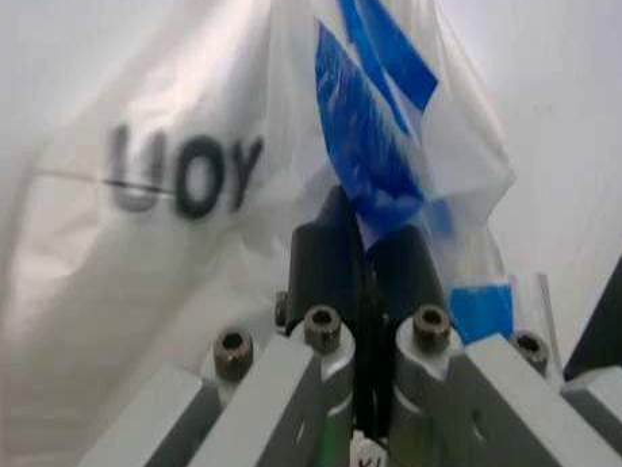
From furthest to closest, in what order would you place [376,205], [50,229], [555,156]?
[555,156] → [50,229] → [376,205]

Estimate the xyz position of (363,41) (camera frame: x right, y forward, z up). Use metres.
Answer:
(0.017, 0.143, 0.047)

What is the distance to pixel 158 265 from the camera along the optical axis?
224 millimetres

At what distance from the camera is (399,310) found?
9.8 centimetres

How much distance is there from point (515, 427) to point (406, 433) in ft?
0.103

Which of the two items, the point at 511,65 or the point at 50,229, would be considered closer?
the point at 50,229

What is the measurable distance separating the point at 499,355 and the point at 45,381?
0.739 ft

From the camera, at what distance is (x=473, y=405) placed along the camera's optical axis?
0.253ft

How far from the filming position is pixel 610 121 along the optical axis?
17.12 inches

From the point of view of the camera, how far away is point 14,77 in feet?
0.677

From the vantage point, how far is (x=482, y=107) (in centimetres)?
30.8

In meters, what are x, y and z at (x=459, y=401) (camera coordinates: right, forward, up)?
(0.027, 0.081, -0.023)

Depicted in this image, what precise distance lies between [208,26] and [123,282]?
0.105 meters

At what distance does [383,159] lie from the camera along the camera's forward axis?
0.135 metres

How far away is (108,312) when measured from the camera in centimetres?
22.3

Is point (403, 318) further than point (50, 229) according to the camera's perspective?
No

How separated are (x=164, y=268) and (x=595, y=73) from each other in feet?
1.293

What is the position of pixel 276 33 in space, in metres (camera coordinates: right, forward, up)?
(-0.017, 0.219, 0.075)

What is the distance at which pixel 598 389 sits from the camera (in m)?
0.073

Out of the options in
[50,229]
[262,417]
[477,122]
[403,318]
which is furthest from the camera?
[477,122]

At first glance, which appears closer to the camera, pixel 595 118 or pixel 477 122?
pixel 477 122

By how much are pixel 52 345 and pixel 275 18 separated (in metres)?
0.165

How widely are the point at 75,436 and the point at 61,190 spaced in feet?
0.338
